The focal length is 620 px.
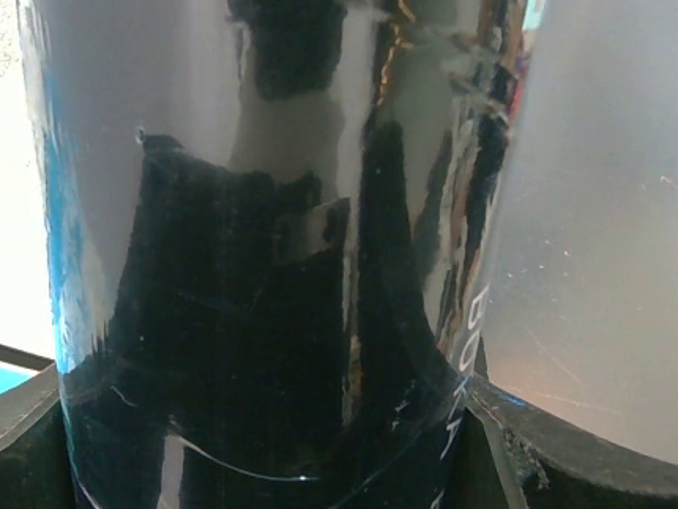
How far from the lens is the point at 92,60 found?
0.212 feet

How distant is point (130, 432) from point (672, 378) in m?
0.421

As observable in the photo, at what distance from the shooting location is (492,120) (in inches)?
2.98

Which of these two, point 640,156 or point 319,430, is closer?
point 319,430

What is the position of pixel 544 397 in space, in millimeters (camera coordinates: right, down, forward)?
(125, 88, 390)

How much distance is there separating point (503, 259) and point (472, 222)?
1.182ft

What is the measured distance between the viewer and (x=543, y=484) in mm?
78

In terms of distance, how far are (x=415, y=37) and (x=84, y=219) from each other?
0.043 m

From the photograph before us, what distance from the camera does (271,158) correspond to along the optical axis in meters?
0.066

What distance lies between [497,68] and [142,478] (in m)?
0.071

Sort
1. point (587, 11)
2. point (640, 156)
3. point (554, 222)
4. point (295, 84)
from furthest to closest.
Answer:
point (587, 11) > point (640, 156) > point (554, 222) > point (295, 84)

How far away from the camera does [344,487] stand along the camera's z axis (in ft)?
0.279

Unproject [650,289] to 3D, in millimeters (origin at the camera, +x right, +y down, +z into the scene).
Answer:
(214, 24, 450)

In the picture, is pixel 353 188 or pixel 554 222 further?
pixel 554 222

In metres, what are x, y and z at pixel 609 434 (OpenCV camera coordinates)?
(0.163, 0.109, 0.390)

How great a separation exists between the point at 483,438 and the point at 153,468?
0.050 metres

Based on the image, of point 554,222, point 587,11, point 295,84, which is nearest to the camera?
point 295,84

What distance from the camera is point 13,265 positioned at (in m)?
0.339

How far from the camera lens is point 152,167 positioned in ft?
0.219

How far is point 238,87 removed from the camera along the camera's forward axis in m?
0.063

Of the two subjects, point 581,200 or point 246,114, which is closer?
point 246,114

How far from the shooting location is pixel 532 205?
0.457 metres
